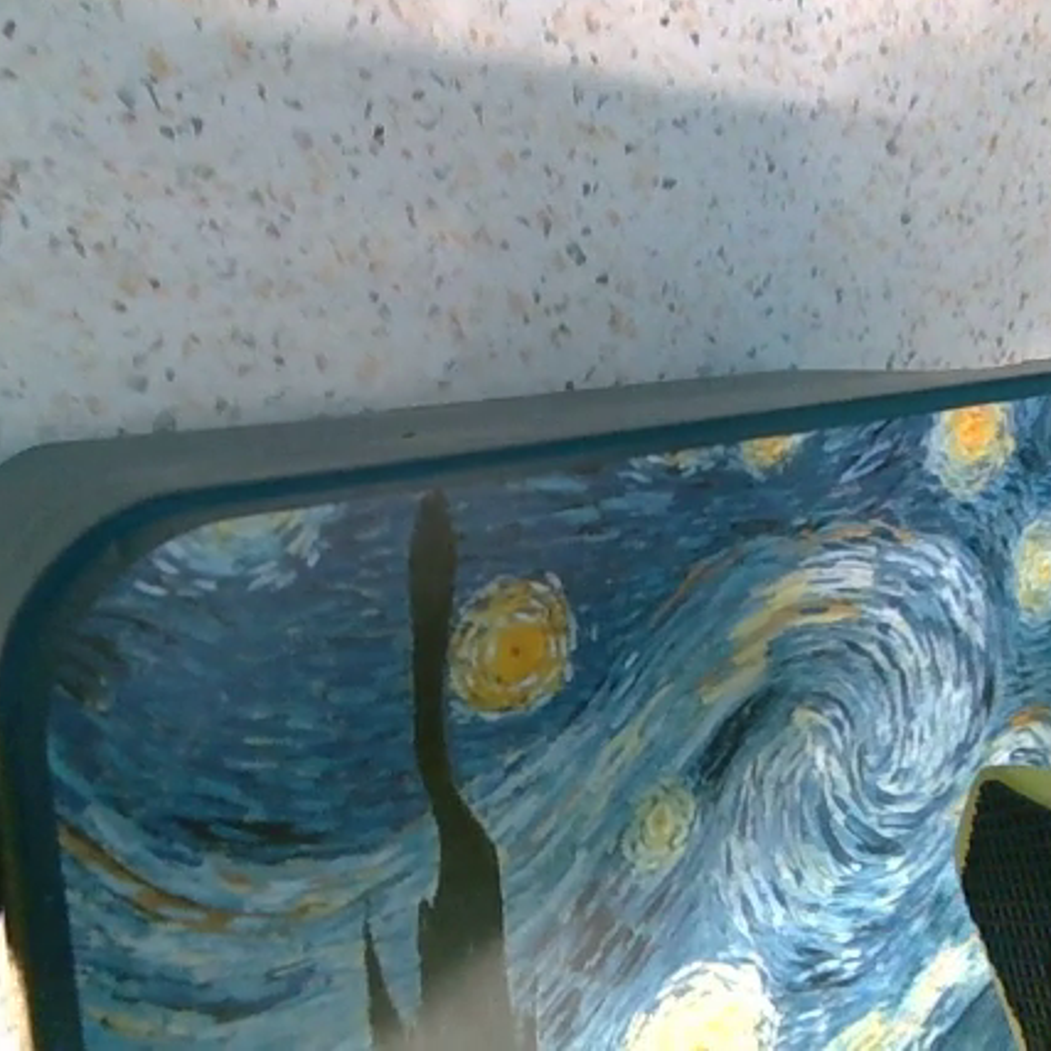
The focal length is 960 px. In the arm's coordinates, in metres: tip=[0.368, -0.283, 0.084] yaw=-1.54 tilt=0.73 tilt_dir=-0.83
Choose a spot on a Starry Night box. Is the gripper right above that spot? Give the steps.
Starry Night box: at (663, 685)
Going straight down, the gripper lands at: (480, 811)
Gap right in the picture ≈ 0.017 m
Gap up in the picture ≈ 0.010 m
Picture right, in the arm's axes = (cos(yaw), sin(yaw)) = (cos(-1.54), sin(-1.54)) = (0.031, -1.000)
Picture up, in the arm's axes = (-sin(yaw), cos(yaw)) = (1.000, 0.031)
Move = gap right × picture right + gap up × picture up = 0.017 × (0.031, -1.000) + 0.010 × (1.000, 0.031) = (0.011, -0.017) m
New position = tip + move = (0.368, -0.283) + (0.011, -0.017) = (0.379, -0.300) m
Distance to move = √(0.011² + (-0.017)²) = 0.02025 m
Lined up (within 0.02 m)? 0.02025 ≥ 0.02, so no
